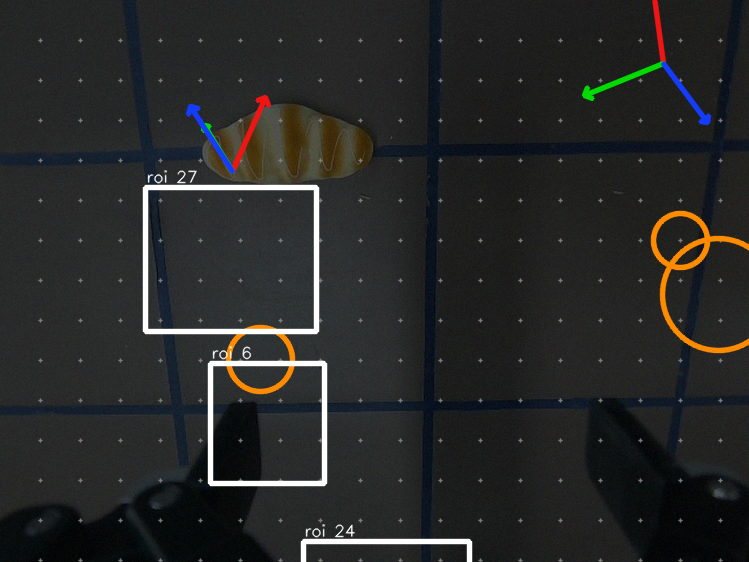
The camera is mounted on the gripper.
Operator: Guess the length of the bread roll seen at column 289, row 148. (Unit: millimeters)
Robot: I'd guess 135 millimeters.
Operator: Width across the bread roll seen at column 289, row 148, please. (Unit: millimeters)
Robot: I'd estimate 61 millimeters.
